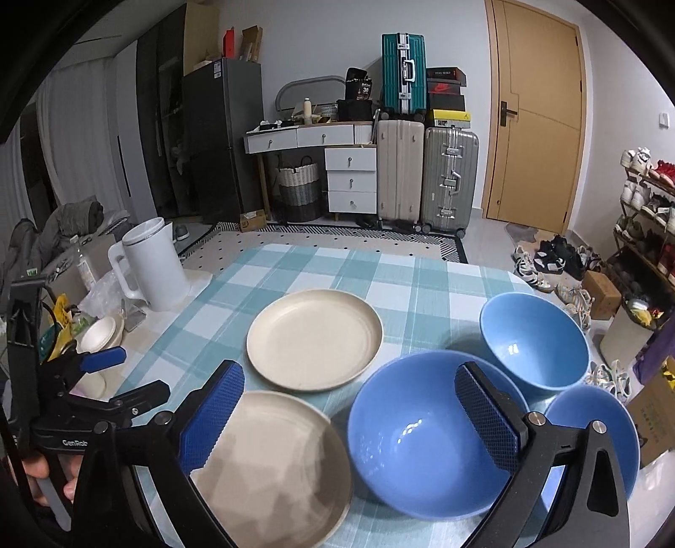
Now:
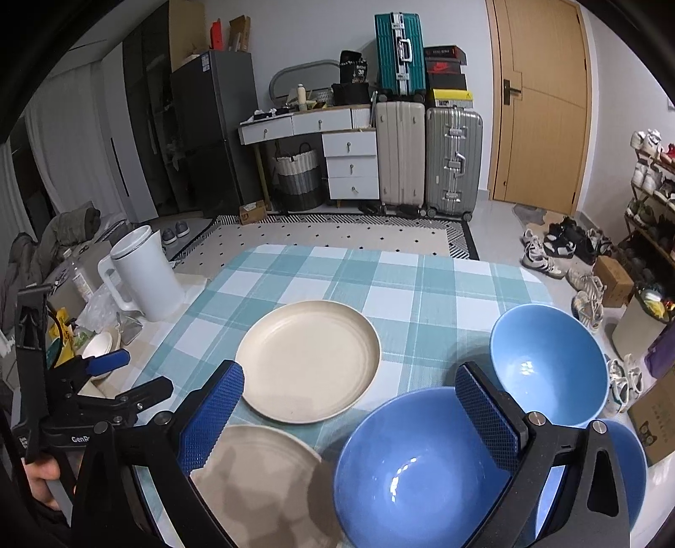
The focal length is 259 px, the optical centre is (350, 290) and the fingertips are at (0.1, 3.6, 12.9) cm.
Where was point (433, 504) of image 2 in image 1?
[435, 467]
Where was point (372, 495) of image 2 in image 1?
[378, 451]
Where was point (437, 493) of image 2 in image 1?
[439, 457]
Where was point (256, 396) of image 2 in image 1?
[267, 367]
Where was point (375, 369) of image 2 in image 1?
[377, 348]
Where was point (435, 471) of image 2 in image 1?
[436, 436]
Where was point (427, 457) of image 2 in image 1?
[427, 422]
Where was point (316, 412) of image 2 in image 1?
[324, 381]
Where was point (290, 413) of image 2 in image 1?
[298, 382]
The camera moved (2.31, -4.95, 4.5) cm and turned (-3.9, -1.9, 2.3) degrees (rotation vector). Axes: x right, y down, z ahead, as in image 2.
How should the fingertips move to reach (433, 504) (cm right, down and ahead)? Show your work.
In image 1: (435, 467)
Lens distortion: too large to triangulate
Estimated depth: about 19.5 cm
Right of the camera: about 9.0 cm
Down from the camera: about 23.1 cm
From the fingertips = (right, down, depth) - fingertips = (9.0, 23.1, 19.5) - (0.1, 3.6, 12.9) = (8.9, 19.5, 6.6) cm
Between the fingers? no
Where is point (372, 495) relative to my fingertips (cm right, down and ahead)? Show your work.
In image 1: (378, 451)
Lens distortion: too large to triangulate
Estimated depth: about 19.6 cm
Right of the camera: about 2.2 cm
Down from the camera: about 20.4 cm
From the fingertips = (right, down, depth) - fingertips = (2.2, 20.4, 19.6) - (0.1, 3.6, 12.9) = (2.1, 16.8, 6.7) cm
Between the fingers? no
